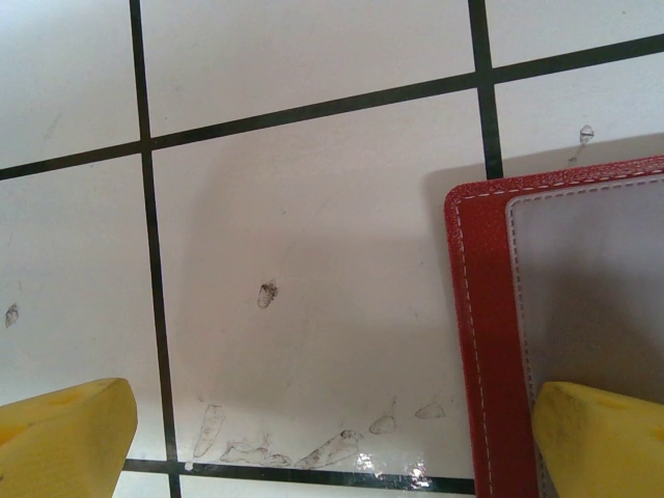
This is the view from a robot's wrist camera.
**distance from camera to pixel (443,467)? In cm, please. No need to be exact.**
Around 10 cm

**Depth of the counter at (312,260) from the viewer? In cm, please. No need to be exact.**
Around 11 cm

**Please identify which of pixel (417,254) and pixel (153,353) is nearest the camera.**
Pixel (417,254)

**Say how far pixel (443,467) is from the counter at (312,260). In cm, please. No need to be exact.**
Around 6 cm

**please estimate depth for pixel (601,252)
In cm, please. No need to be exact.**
Around 9 cm

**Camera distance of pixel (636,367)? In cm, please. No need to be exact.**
Around 9 cm

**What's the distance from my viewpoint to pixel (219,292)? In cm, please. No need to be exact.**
Around 12 cm

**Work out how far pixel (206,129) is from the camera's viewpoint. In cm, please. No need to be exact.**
Around 12 cm

